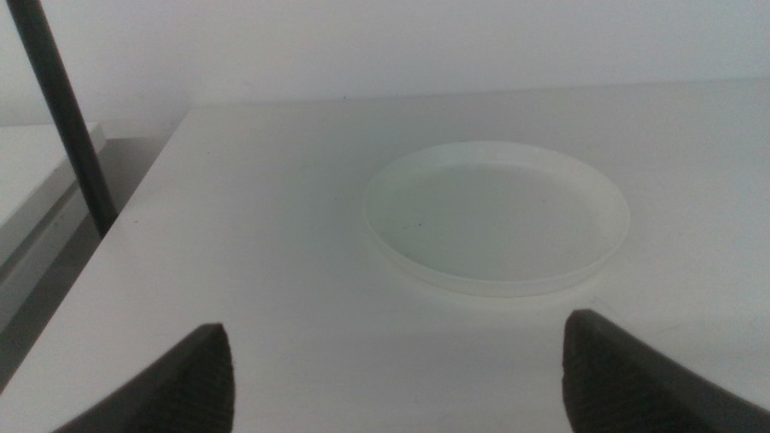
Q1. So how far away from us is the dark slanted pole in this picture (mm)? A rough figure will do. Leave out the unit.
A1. 405

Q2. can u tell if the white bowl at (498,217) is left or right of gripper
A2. right

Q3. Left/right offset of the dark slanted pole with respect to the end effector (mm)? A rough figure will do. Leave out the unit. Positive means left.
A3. +239

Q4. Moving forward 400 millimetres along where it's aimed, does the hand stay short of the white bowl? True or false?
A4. false

